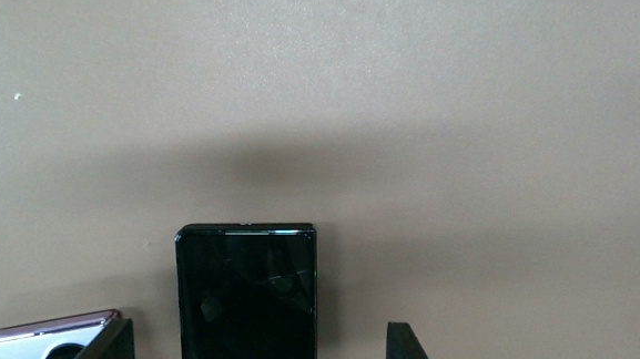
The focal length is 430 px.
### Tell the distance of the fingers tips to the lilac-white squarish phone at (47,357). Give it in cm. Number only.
13.1

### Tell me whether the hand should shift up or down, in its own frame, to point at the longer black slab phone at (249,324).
down

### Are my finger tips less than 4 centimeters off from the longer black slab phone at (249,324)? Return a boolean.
false

